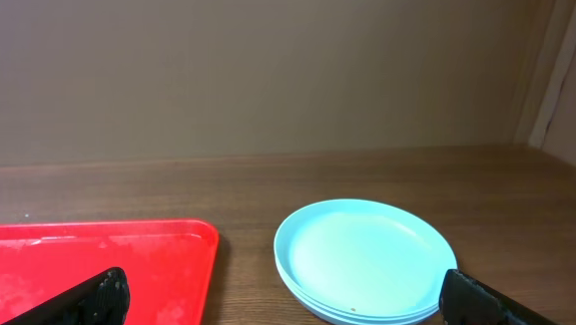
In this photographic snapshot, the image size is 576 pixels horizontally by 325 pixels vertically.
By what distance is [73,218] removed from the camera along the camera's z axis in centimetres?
44.8

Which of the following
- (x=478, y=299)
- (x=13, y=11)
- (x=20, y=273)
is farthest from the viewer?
(x=13, y=11)

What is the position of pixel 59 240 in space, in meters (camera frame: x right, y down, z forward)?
(-0.287, 0.097, 0.400)

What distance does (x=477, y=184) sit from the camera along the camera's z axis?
51.2 centimetres

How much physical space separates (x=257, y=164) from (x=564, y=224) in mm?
453

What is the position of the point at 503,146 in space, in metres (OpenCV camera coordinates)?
(0.427, -0.031, 0.643)

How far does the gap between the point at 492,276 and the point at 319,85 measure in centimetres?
39.1

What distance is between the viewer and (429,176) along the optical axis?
539 millimetres

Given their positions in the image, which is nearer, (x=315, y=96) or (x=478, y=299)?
(x=478, y=299)

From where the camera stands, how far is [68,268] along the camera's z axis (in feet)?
1.163

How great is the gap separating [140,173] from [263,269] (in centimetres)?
33.5

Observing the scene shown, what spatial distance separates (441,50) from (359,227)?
37.7 centimetres

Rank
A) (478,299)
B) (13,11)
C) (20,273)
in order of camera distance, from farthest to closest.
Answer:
1. (13,11)
2. (20,273)
3. (478,299)

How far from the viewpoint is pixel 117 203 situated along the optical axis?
481 mm

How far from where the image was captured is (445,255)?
1.078 feet

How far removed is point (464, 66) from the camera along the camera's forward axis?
0.591 metres

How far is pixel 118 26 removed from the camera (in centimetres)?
52.1

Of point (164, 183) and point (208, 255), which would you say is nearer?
point (208, 255)

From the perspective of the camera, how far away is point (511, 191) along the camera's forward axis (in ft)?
1.611

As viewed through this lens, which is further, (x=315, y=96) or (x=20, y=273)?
(x=315, y=96)

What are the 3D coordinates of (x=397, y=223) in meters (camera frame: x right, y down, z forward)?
(0.132, 0.074, 0.395)

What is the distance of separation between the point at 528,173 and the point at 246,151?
0.493 m

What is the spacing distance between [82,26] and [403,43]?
53.4cm
